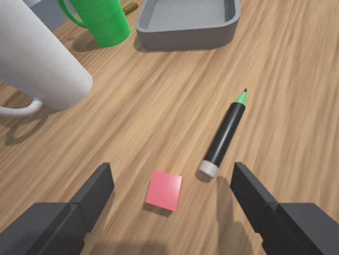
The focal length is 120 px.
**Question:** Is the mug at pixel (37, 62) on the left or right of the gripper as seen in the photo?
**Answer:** left

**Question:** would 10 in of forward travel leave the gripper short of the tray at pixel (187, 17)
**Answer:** no

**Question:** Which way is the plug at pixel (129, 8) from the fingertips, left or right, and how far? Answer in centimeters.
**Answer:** left: 8.9 cm

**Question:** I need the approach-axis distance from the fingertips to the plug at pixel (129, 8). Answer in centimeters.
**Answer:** 25.5 cm

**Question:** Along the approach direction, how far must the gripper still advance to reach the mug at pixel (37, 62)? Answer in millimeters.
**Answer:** 63 mm

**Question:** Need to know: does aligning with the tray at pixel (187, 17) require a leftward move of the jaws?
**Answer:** no

